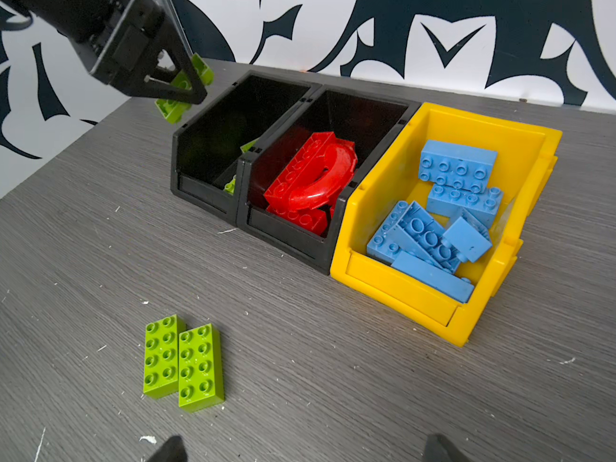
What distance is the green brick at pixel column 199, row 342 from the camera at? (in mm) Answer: 287 millimeters
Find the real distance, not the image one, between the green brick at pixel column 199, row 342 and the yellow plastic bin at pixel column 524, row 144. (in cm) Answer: 33 centimeters
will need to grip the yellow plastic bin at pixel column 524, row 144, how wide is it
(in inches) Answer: 5 inches
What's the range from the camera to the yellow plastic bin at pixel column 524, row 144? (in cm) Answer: 27 centimeters
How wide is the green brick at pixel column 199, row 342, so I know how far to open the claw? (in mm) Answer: 35 millimeters
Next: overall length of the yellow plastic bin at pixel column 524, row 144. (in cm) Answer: 18 centimeters
